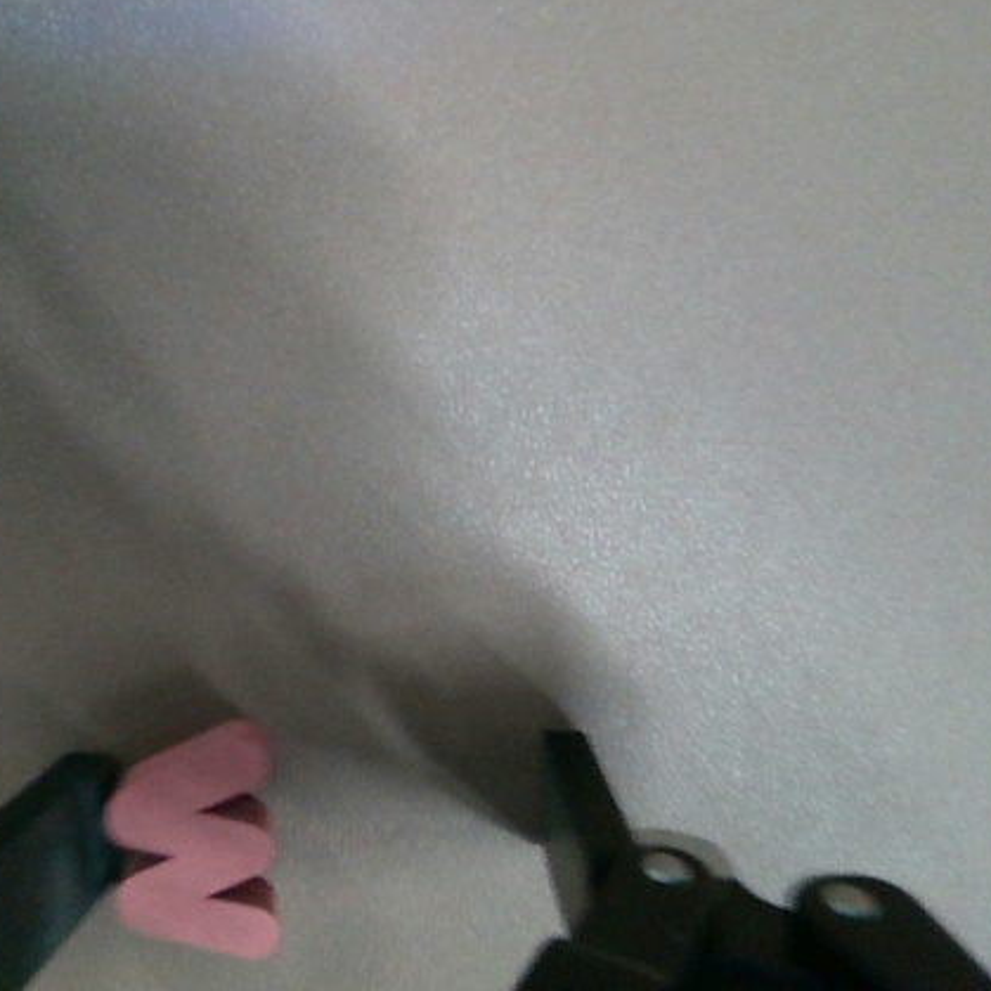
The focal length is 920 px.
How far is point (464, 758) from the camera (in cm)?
14.8
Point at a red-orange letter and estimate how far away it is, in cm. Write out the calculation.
Pixel: (199, 843)
Edge pixels: (120, 848), (274, 837)
Size in pixels = sqrt((274 - 120)**2 + (848 - 837)**2) = 154 px
Real size ~ 2.4 cm
Distance = focal length * real size / size in pixels = 920 * 2.4 / 154 = 14.3 cm
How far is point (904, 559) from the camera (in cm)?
15.1
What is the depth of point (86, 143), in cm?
13.3
